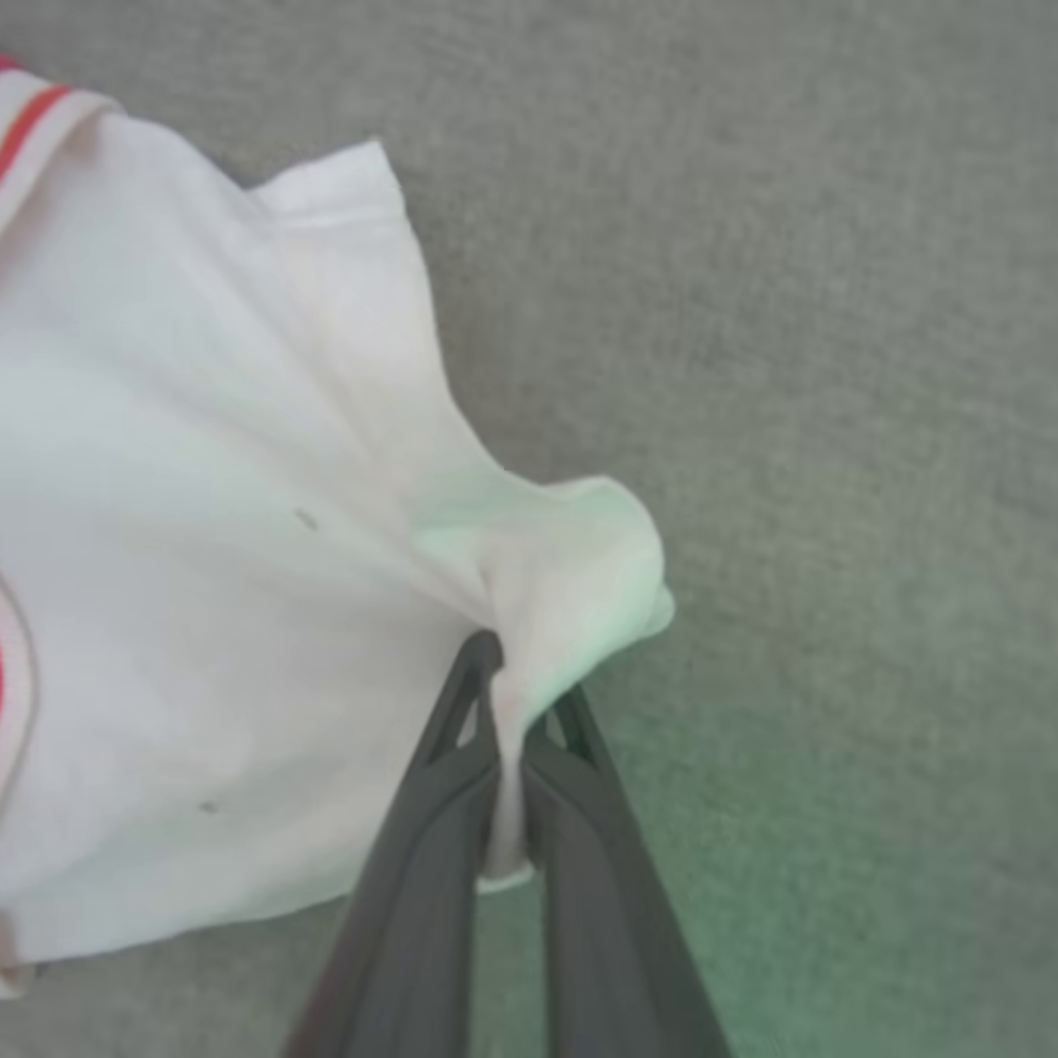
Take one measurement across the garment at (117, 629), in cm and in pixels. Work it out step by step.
True span ≈ 12.3 cm
Edges: (117, 109), (117, 945)
Span in pixels = 945 - 109 = 836 px
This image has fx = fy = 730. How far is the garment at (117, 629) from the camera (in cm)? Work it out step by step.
Distance = focal length × true span / span in pixels = 730 × 12.3 / 836 = 10.7 cm
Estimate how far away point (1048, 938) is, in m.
0.103
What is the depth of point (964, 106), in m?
0.135
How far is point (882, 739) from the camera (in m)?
0.107
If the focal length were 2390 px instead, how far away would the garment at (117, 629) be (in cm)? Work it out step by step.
Distance = focal length × true span / span in pixels = 2390 × 12.3 / 836 = 35.2 cm
